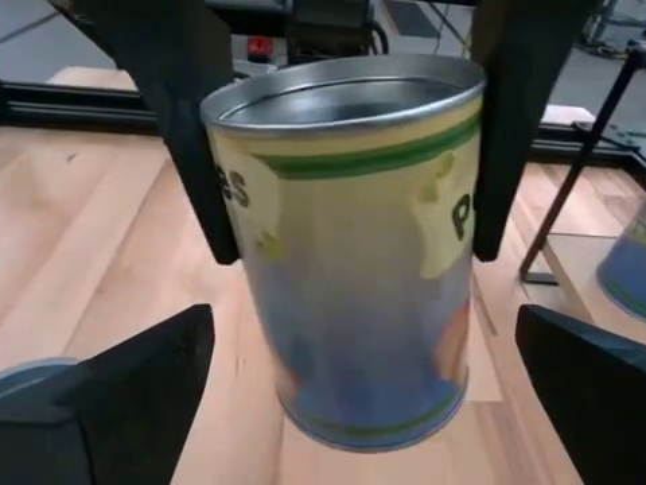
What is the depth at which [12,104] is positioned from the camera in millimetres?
483

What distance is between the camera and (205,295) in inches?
12.35

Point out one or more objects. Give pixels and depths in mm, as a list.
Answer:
- tall can (354, 243): 89 mm

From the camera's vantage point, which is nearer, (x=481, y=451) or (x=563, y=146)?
(x=481, y=451)

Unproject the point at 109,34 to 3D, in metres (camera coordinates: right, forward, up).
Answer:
(-0.049, 0.101, 0.048)

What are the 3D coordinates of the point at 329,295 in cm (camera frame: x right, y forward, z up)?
(0.1, 9.5, -1.2)

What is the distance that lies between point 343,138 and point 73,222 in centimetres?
35.3

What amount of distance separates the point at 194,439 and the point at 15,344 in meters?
0.134

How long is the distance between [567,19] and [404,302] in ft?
0.229

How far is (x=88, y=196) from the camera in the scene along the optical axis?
0.392 meters

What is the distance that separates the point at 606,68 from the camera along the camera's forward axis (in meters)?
3.478

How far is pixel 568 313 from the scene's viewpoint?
12.85 inches

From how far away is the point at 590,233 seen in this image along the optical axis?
407 mm

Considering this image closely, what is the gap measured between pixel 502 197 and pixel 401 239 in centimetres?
3.3

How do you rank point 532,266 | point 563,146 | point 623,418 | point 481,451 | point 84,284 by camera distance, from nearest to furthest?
point 623,418
point 481,451
point 84,284
point 532,266
point 563,146

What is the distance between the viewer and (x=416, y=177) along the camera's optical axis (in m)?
0.085

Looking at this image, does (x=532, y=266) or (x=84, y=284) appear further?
(x=532, y=266)

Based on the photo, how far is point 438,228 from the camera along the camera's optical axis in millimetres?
93
